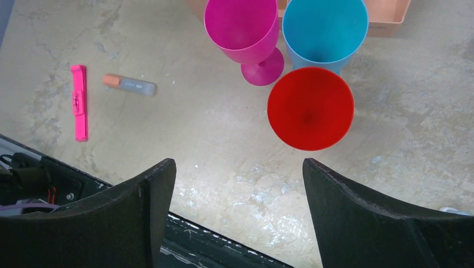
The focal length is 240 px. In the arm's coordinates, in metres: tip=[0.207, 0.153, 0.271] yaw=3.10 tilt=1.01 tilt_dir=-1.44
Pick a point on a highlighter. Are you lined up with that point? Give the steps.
Highlighter: at (143, 87)
Where the gripper would land if lowered straight down: (282, 161)
Error right in the image: about -0.258 m
Error up in the image: about 0.138 m
Image right, in the arm's axes = (cos(yaw), sin(yaw)) = (cos(3.10), sin(3.10)) = (-0.999, 0.042)
Image up, in the arm's axes = (-sin(yaw), cos(yaw)) = (-0.042, -0.999)
Move = error right * image right + error up * image up = -0.258 * (-0.999, 0.042) + 0.138 * (-0.042, -0.999) = (0.252, -0.149) m
Goal = tip + move = (0.207, 0.153) + (0.252, -0.149) = (0.459, 0.004) m
Length of the move = sqrt(0.252^2 + (-0.149)^2) = 0.293 m
Lined up (within 0.02 m)? 0.293 >= 0.02, so no
